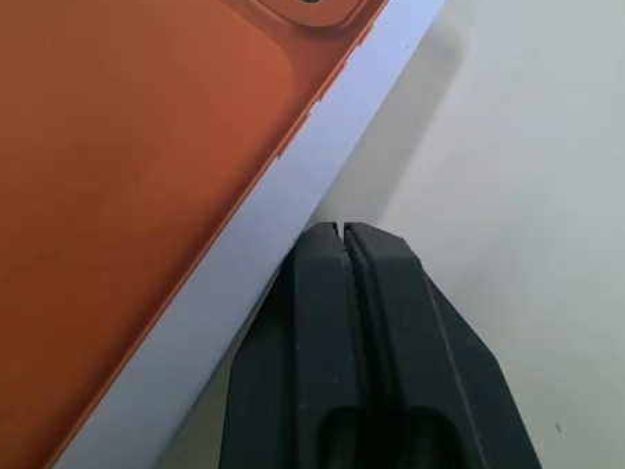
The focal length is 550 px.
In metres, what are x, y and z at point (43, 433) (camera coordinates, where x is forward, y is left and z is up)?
(0.067, 0.033, -0.024)

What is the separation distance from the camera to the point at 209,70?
0.09 meters

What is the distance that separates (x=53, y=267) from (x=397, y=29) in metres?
0.07

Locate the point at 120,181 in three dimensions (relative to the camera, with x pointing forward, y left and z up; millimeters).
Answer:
(80, 28, 8)

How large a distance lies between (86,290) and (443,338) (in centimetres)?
4.7

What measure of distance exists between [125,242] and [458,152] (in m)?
0.09

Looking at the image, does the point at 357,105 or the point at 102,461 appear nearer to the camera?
the point at 102,461

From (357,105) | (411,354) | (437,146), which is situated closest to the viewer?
(411,354)

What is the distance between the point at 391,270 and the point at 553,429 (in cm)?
7.0

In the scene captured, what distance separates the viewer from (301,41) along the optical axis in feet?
0.32

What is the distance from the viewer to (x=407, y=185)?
0.418 feet

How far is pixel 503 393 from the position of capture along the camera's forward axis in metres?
0.06

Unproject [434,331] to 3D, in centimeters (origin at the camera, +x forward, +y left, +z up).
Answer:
(6.5, -1.4, -1.1)

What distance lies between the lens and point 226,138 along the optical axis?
0.09 metres

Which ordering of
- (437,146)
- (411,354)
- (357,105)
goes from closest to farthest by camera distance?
(411,354), (357,105), (437,146)

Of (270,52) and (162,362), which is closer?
(162,362)

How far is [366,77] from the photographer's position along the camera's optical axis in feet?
0.31

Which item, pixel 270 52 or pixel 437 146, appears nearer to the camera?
pixel 270 52

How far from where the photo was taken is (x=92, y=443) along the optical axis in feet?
0.21

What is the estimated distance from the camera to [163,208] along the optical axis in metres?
0.08

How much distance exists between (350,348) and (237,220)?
25 millimetres

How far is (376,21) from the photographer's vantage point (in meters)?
0.10
